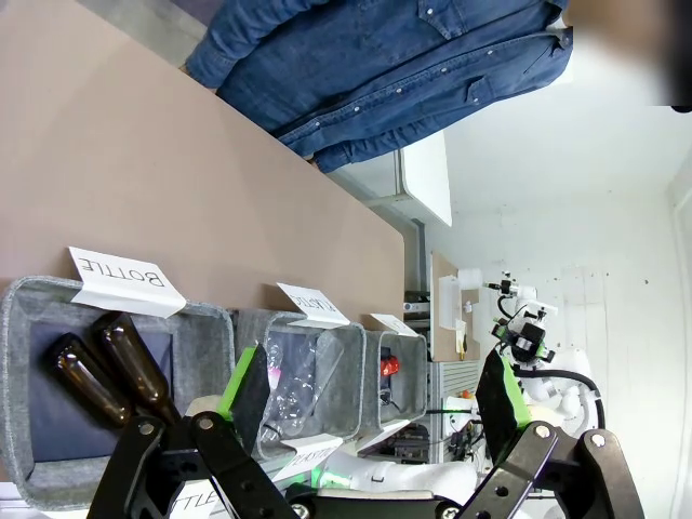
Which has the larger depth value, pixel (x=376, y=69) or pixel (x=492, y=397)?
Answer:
I'd go with pixel (x=376, y=69).
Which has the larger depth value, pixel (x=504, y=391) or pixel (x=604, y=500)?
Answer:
I'd go with pixel (x=504, y=391).
